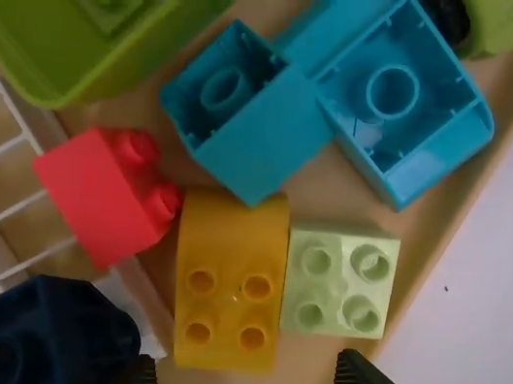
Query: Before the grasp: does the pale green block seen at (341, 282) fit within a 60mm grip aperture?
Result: yes
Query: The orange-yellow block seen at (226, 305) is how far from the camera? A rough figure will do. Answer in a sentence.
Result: The orange-yellow block seen at (226, 305) is at a depth of 113mm.
